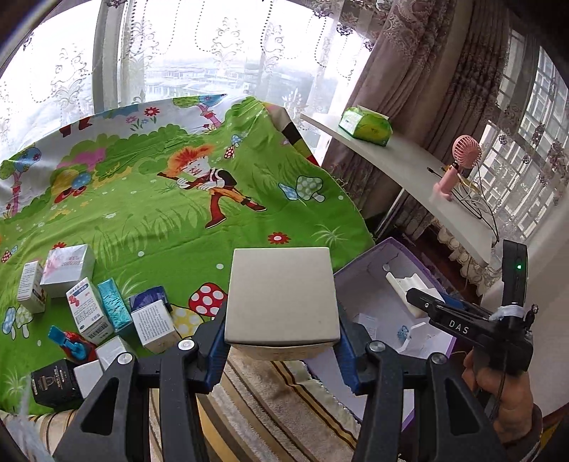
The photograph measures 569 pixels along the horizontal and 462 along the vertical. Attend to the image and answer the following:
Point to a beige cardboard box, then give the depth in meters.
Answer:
(283, 295), 0.095 meters

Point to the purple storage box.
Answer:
[359, 274]

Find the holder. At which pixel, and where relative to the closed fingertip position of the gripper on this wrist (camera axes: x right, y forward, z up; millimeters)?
(405,288), offset (154, 104, -17)

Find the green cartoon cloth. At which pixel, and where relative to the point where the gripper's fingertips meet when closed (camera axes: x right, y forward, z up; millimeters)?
(160,220), offset (-200, 196, 77)

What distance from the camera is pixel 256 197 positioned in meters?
0.414

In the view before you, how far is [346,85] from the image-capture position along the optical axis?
0.707 m

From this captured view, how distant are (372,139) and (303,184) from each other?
1.020ft

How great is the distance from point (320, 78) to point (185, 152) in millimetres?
548

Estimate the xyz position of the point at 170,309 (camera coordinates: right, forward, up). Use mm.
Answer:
(-132, 233, -77)

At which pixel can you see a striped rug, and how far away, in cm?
(285, 398), 15.0 cm

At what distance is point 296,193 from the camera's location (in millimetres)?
423

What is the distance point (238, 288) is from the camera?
9.7 cm

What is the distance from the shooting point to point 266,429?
0.122 meters

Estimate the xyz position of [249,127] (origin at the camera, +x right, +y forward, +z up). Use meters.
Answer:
(-0.071, 0.451, 0.274)

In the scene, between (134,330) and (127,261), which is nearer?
(134,330)

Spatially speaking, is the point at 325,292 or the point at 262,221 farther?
the point at 262,221

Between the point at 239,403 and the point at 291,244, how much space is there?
24.9 centimetres

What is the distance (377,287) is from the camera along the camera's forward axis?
0.461m

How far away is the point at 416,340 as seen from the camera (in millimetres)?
349

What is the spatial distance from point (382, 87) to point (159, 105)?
0.818m

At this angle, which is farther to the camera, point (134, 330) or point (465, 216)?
point (465, 216)

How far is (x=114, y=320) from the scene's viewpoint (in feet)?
0.590

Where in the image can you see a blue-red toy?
(71, 347)
